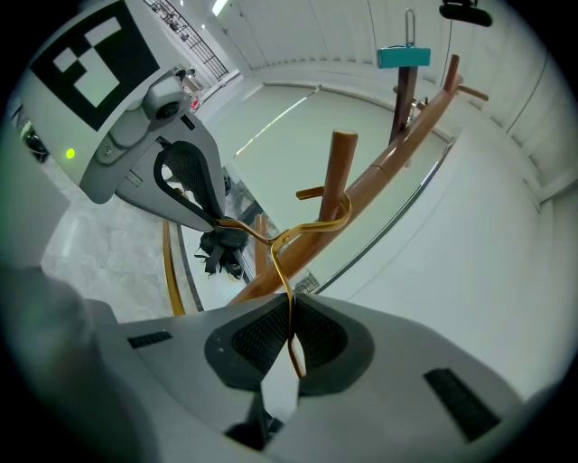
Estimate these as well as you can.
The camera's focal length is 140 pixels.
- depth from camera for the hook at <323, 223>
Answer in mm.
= 130
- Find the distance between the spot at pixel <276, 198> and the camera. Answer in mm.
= 1163
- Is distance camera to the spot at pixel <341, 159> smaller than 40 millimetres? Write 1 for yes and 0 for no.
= 0
